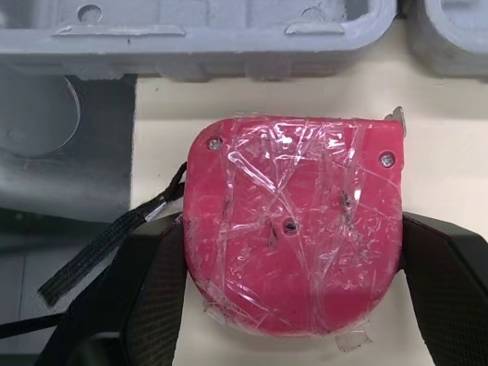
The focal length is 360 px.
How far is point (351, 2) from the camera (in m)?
0.106
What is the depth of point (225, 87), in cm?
11.2
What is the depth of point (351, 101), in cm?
11.1
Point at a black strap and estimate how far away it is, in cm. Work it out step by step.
Position in the image: (96, 251)
Opposite edges: (42, 298), (180, 181)
Apparent span = sqrt((180 - 42)^2 + (298 - 181)^2) = 181 px
Actual span ≈ 5.2 cm
Depth = focal length * actual span / apparent span = 360 * 5.2 / 181 = 10.3 cm
